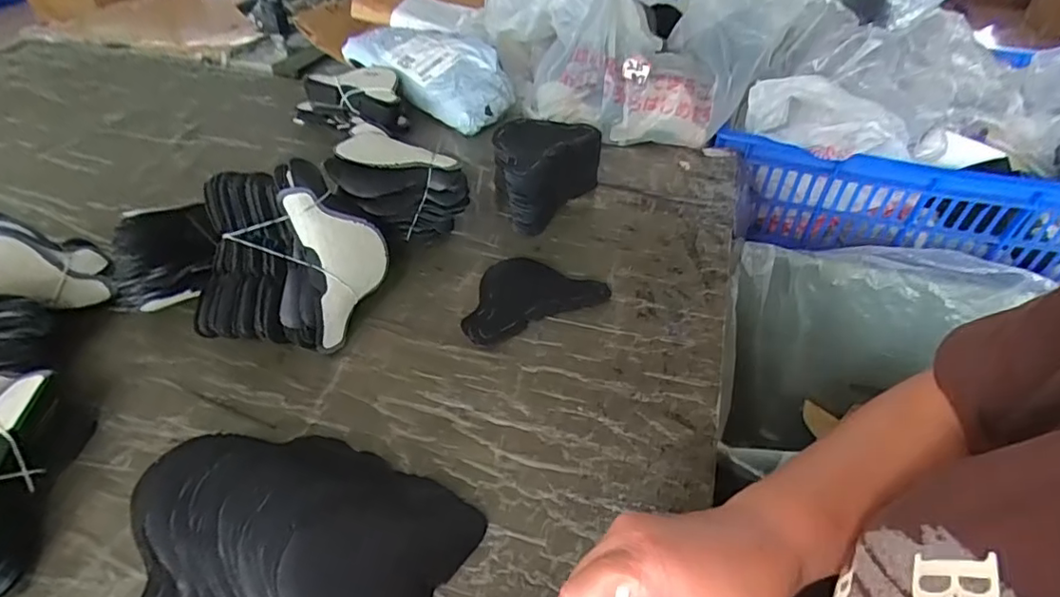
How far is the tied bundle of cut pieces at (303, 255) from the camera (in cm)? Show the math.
Endpoints: (213, 260), (389, 260)
Actual size ≈ 15.2 cm
Size in the image = 389 − 213 = 176 px
Focal length ≈ 570 px
Depth = focal length × actual size / size in the image = 570 × 15.2 / 176 = 49.2 cm
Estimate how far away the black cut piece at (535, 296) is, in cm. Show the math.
Endpoints: (466, 337), (606, 283)
Actual size ≈ 14.2 cm
Size in the image = √((606 − 466)² + (337 − 283)²) = 150 px
Depth = focal length × actual size / size in the image = 570 × 14.2 / 150 = 54.0 cm
